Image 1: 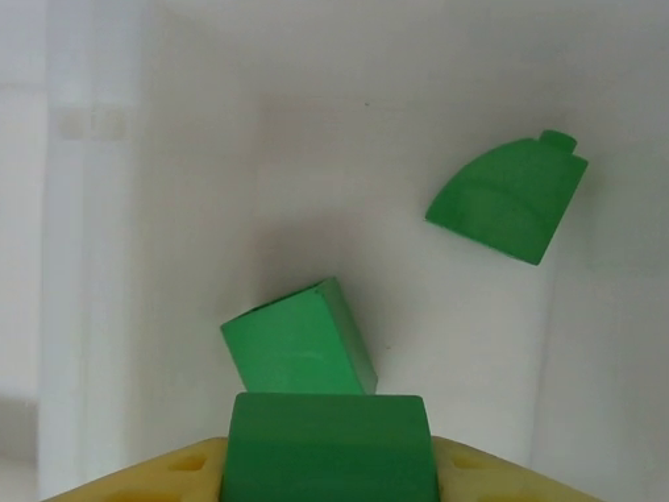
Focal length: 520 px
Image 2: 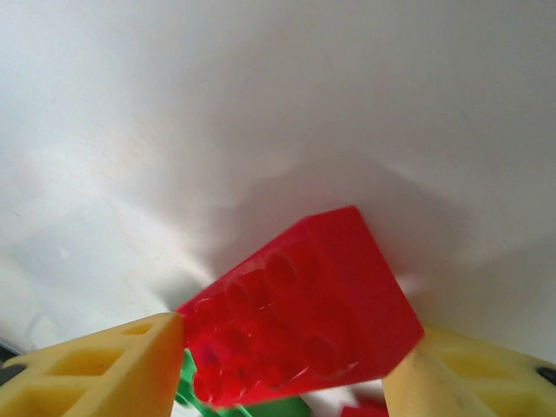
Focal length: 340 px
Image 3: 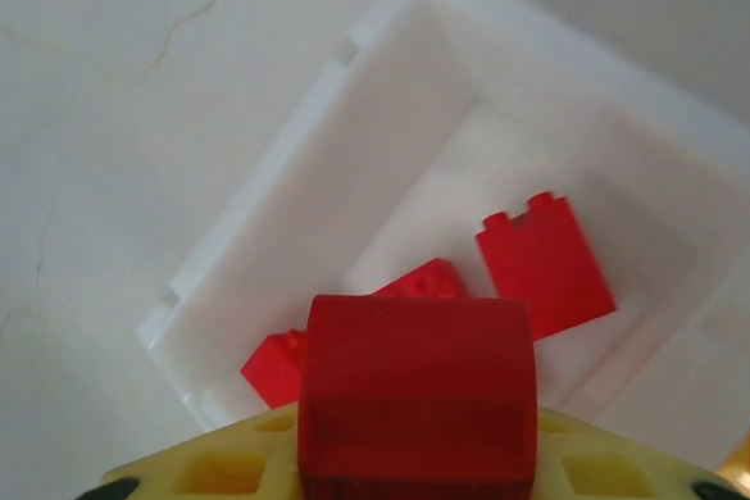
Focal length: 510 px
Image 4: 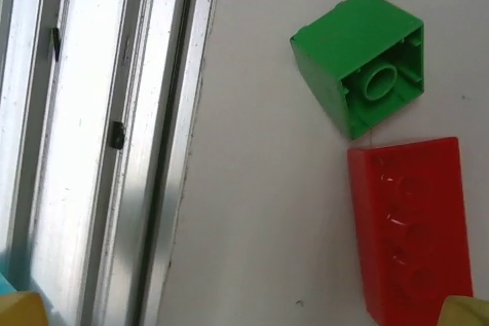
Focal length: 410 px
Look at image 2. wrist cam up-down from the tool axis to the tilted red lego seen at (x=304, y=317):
Up 2 centimetres
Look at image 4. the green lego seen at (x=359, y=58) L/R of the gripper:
Right
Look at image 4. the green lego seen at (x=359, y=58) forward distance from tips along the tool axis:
5 centimetres
